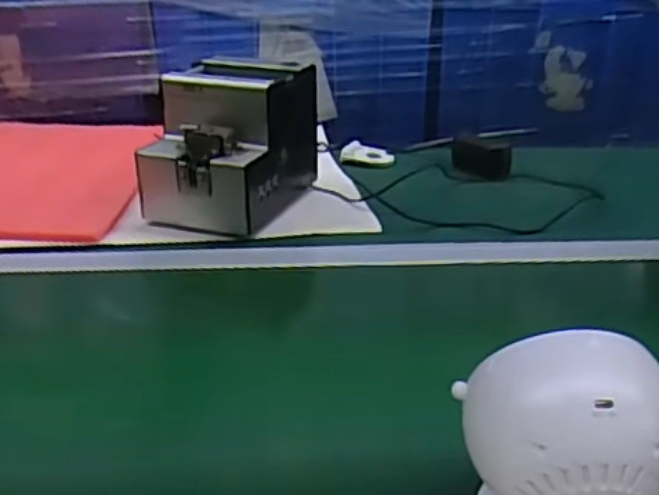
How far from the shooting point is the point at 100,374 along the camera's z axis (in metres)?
1.209

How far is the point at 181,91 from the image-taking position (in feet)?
2.677

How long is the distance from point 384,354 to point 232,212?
577mm

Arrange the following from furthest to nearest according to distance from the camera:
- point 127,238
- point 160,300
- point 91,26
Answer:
point 160,300 → point 91,26 → point 127,238

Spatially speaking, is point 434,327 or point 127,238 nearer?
point 127,238

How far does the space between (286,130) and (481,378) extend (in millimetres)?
491

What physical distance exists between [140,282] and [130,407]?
0.193m

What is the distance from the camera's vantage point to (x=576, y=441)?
359 mm

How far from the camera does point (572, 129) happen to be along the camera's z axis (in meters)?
1.230

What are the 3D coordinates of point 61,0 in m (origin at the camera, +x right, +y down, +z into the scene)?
(-0.366, -0.337, 1.086)

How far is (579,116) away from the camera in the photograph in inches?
48.10

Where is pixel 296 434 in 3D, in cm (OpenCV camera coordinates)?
(-5.4, 30.4, 127.1)

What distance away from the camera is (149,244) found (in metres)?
0.806

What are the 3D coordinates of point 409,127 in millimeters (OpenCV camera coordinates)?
(123, -184, 1196)

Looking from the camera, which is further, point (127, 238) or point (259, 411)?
point (259, 411)

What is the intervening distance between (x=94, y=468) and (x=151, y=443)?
0.089 metres

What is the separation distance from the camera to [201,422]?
1.253 metres

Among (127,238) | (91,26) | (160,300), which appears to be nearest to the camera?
(127,238)

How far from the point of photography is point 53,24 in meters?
1.096

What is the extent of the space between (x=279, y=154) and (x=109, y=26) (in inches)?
17.07

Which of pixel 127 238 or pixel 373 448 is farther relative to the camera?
pixel 373 448

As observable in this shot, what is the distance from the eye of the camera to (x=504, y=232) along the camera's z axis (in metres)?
0.823

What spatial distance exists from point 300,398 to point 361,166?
445mm
